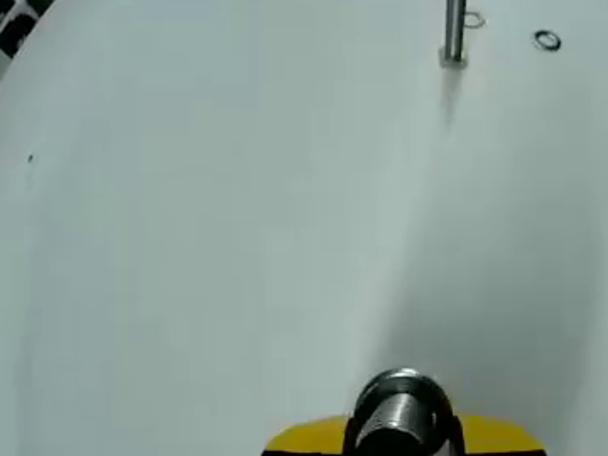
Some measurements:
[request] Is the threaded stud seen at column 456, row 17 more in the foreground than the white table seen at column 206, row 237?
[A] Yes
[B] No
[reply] [A] Yes
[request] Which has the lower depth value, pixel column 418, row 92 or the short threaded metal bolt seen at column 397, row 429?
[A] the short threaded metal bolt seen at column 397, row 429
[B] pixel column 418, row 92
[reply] [A] the short threaded metal bolt seen at column 397, row 429
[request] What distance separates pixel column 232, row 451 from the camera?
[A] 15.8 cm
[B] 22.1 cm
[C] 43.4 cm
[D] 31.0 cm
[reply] [A] 15.8 cm
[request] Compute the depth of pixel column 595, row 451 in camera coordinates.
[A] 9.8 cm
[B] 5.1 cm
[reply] [A] 9.8 cm
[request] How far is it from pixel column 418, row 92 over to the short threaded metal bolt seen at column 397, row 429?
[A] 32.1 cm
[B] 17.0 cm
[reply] [B] 17.0 cm
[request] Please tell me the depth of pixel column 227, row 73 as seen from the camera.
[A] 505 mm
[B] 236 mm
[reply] [B] 236 mm
